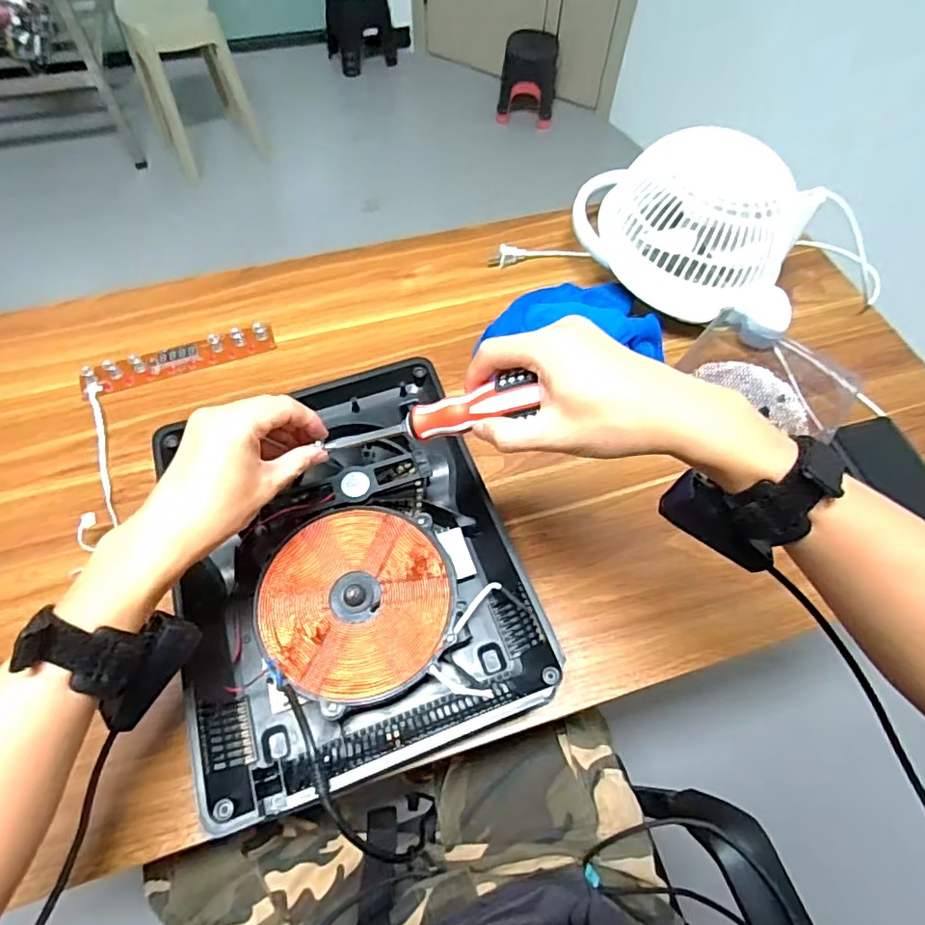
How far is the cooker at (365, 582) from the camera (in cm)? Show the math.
Opposite edges: (195, 791), (558, 642)
Actual span ≈ 34.1 cm
Span in the image = √((558 − 195)² + (791 − 642)²) = 392 px
Focal length ≈ 560 px
Depth = focal length × actual span / span in the image = 560 × 34.1 / 392 = 48.7 cm
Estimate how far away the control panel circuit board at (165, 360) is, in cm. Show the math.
Opposite edges: (81, 386), (272, 334)
Actual span ≈ 22.3 cm
Span in the image = √((272 − 81)² + (386 − 334)²) = 198 px
Depth = focal length × actual span / span in the image = 560 × 22.3 / 198 = 63.1 cm
